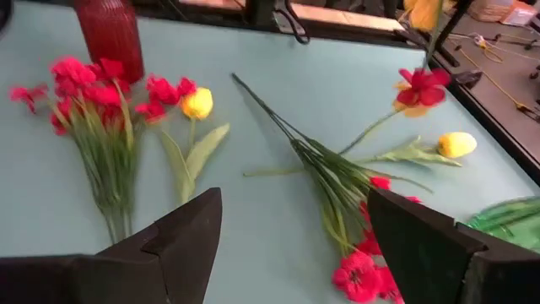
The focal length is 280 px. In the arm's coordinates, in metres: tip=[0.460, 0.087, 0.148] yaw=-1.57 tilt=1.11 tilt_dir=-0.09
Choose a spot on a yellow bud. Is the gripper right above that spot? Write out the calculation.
Yellow bud: pixel (197, 103)
Where the gripper would land: (251, 301)
Error right in the picture ≈ -0.079 m
Error up in the picture ≈ 0.195 m
Picture right, in the arm's axes = (cos(yaw), sin(yaw)) = (cos(-1.57), sin(-1.57)) = (0.001, -1.000)
Picture up, in the arm's axes = (-sin(yaw), cos(yaw)) = (1.000, 0.001)
Move = error right · picture right + error up · picture up = -0.079 · (0.001, -1.000) + 0.195 · (1.000, 0.001) = (0.195, 0.079) m
Target = tip + move = (0.460, 0.087) + (0.195, 0.079) = (0.655, 0.166) m
Distance to move = √(0.195² + 0.079²) = 0.210 m
Lined up (within 0.02 m)? 0.210 ≥ 0.02, so no
